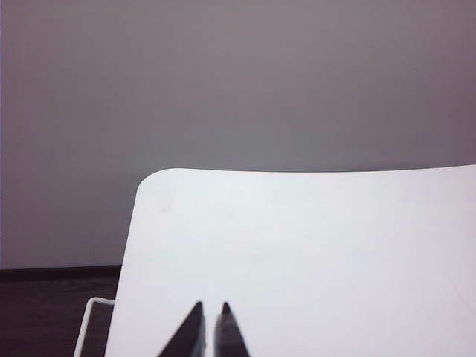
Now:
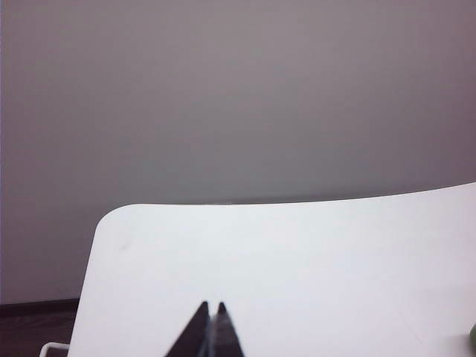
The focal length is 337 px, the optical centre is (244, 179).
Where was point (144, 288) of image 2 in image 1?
[186, 250]
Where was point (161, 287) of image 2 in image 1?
[203, 250]
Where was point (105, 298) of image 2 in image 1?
[148, 258]
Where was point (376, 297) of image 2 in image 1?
[430, 271]
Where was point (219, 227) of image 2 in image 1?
[259, 195]
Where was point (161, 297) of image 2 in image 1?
[204, 259]
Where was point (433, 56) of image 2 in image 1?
out of view
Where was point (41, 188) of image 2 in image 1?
[79, 155]
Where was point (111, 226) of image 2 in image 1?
[151, 189]
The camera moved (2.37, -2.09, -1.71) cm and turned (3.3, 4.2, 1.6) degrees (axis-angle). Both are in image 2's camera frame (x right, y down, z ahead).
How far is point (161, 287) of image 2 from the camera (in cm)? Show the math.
Same point in image 1: (203, 250)
Lens distortion: small
With the camera's turn undone = (203, 250) rotated by (-3.3, -4.2, -1.6) degrees = (179, 273)
Disparity in x = 179 - 161 = 18 px
Pixels from centre = 179 - 244 = -65 px
Depth = (focal length * move right - pixels from centre * move ahead) / disparity = (337 * 2.37 - (-65) * (-1.71)) / 18 = (798.69 - 111.15) / 18 = 687.54 / 18 = 38.2 cm
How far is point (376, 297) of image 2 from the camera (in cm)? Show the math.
Same point in image 1: (430, 271)
Lens distortion: small
With the camera's turn undone = (430, 271) rotated by (-3.3, -4.2, -1.6) degrees = (404, 284)
Disparity in x = 404 - 376 = 28 px
Pixels from centre = 404 - 244 = 160 px
Depth = (focal length * move right - pixels from centre * move ahead) / disparity = (337 * 2.37 - 160 * (-1.71)) / 28 = (798.69 - (-273.6)) / 28 = 1072.29 / 28 = 38.3 cm
